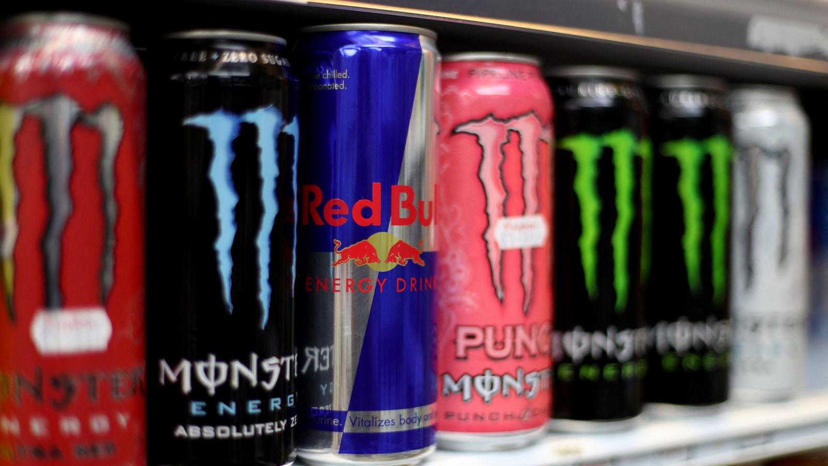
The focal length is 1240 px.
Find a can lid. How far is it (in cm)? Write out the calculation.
Pixel: (370, 27)
Opposite edges: (300, 29), (437, 34)
Apparent size = sqrt((437 - 300)^2 + (34 - 29)^2) = 137 px
Actual size: about 5.2 cm
Distance from the camera = focal length * actual size / apparent size = 1240 * 5.2 / 137 = 47.1 cm
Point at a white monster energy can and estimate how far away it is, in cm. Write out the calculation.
Pixel: (768, 242)
Opposite edges: (768, 399), (771, 88)
Apparent size = sqrt((771 - 768)^2 + (399 - 88)^2) = 311 px
Actual size: about 15.1 cm
Distance from the camera = focal length * actual size / apparent size = 1240 * 15.1 / 311 = 60.2 cm
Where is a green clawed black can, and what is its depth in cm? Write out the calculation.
Pixel: (598, 248)
Opposite edges: (598, 430), (600, 66)
Apparent size = sqrt((600 - 598)^2 + (430 - 66)^2) = 364 px
Actual size: about 15.9 cm
Distance from the camera = focal length * actual size / apparent size = 1240 * 15.9 / 364 = 54.2 cm
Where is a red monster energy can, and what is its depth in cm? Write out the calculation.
Pixel: (493, 252)
Opposite edges: (493, 53), (493, 448)
Apparent size = 448 - 53 = 395 px
Actual size: about 16.2 cm
Distance from the camera = focal length * actual size / apparent size = 1240 * 16.2 / 395 = 50.9 cm
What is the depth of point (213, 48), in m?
0.442
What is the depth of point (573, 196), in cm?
54.2
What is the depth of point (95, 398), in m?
0.418
